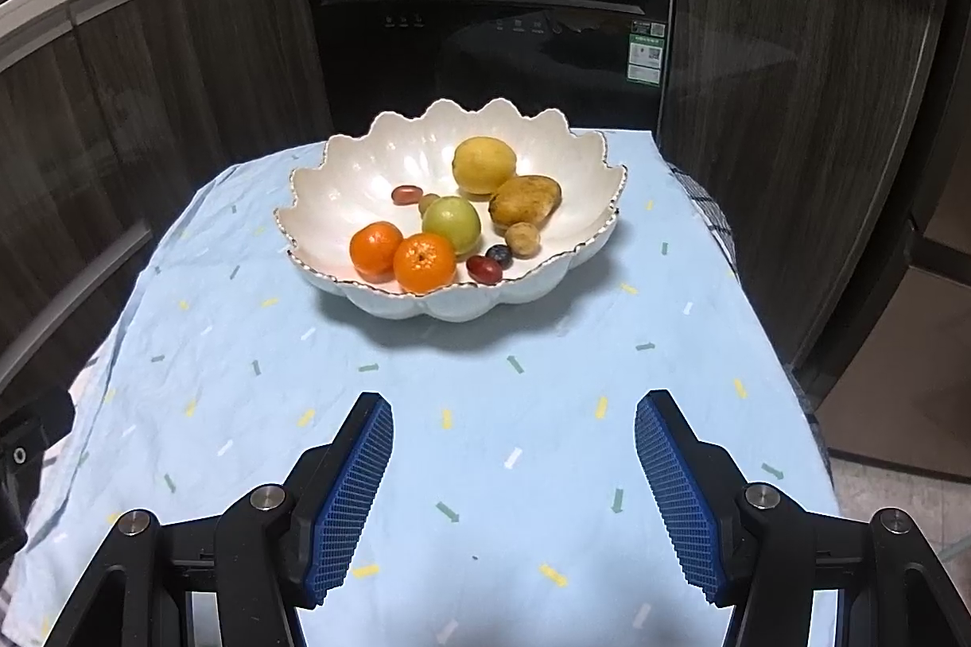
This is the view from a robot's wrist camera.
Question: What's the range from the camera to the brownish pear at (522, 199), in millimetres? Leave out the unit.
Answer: 397

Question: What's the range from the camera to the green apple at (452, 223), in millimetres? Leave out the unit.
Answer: 375

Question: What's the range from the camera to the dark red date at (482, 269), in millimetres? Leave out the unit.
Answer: 370

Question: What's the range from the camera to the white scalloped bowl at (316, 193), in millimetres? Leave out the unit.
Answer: 409

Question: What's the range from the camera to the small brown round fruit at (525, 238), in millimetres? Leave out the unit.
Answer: 383

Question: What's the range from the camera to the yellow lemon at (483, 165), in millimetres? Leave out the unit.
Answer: 428

